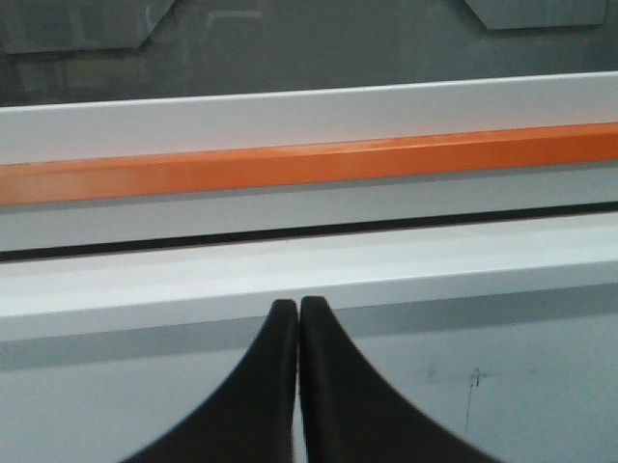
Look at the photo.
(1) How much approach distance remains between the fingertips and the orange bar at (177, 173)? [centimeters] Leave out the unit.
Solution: 19.6
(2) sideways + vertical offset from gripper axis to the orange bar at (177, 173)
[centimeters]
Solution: left by 7.6 / down by 2.1
